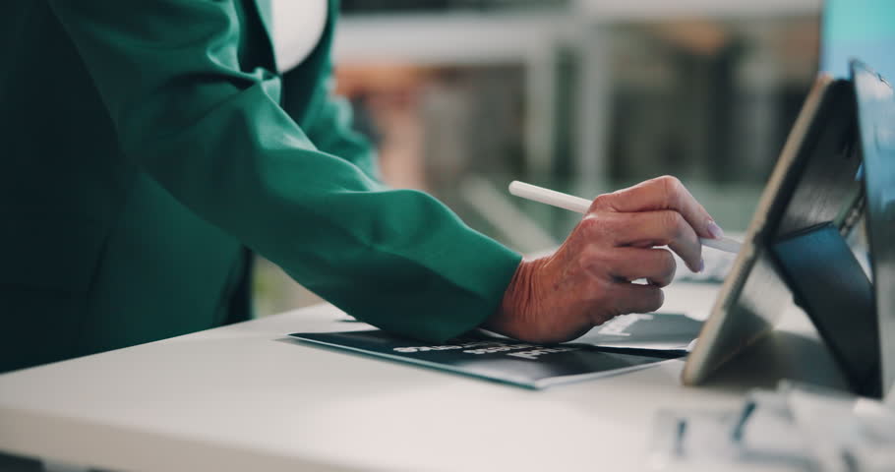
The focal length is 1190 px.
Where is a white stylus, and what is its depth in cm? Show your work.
Position in the image: (584, 206)
Endpoints: (509, 186), (738, 249)
Apparent span = √((738 - 509)² + (249 - 186)²) = 238 px
True span ≈ 17.0 cm
Distance from the camera = focal length · true span / apparent span = 1190 · 17.0 / 238 = 85.0 cm
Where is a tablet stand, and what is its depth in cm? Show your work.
Position in the image: (834, 300)
Endpoints: (801, 231), (879, 396)
Apparent span = √((879 - 801)² + (396 - 231)²) = 183 px
True span ≈ 11.2 cm
Distance from the camera = focal length · true span / apparent span = 1190 · 11.2 / 183 = 72.8 cm
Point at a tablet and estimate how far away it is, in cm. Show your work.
Position in the image: (783, 214)
Endpoints: (700, 383), (851, 88)
Apparent span = √((851 - 700)² + (383 - 88)²) = 331 px
True span ≈ 19.1 cm
Distance from the camera = focal length · true span / apparent span = 1190 · 19.1 / 331 = 68.7 cm
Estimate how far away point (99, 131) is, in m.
1.028
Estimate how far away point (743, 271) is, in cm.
66.8
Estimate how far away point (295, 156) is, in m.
0.835
